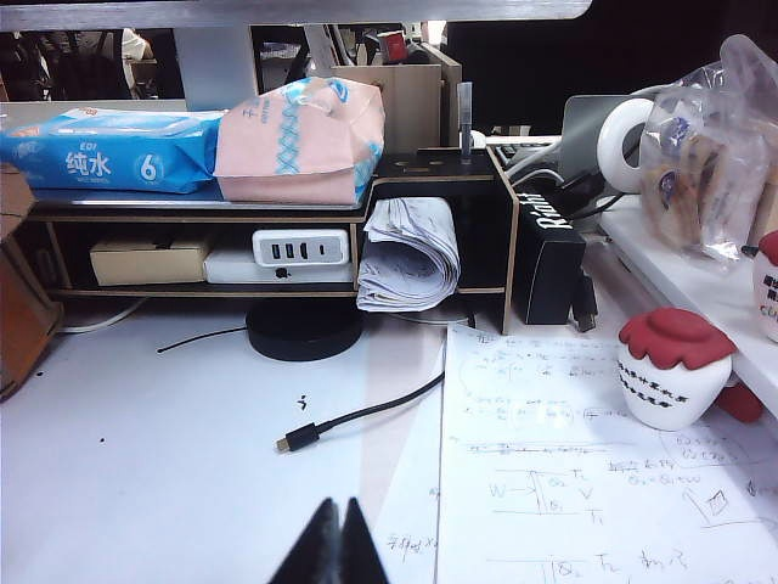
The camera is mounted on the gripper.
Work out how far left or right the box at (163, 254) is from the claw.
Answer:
19.4 cm left
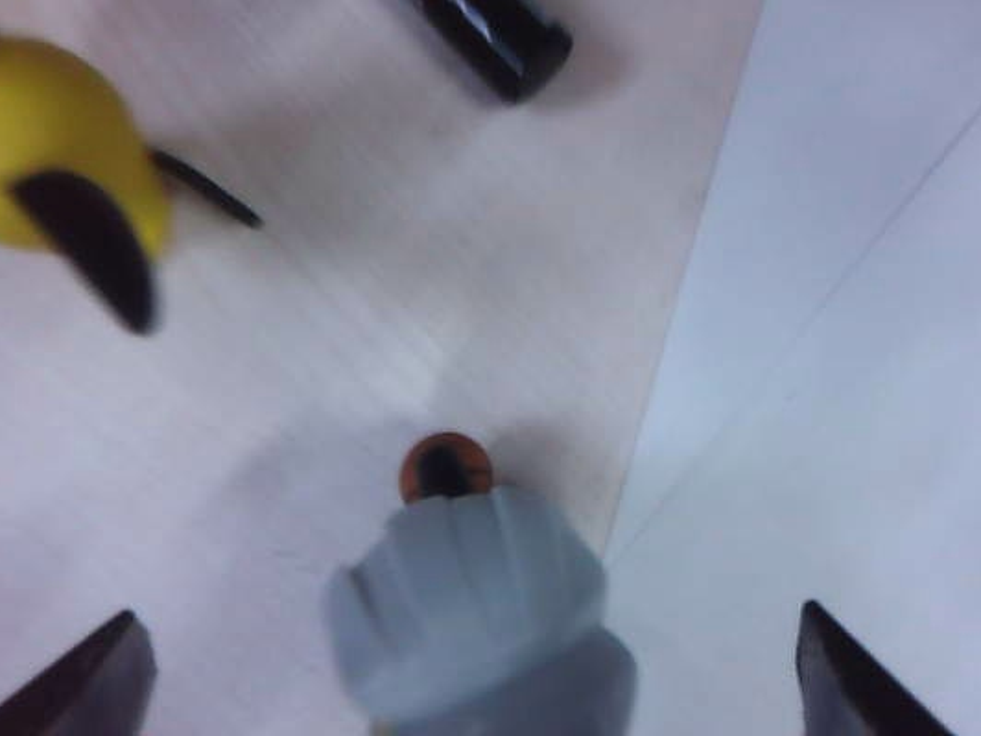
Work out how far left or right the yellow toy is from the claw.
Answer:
5.8 cm left
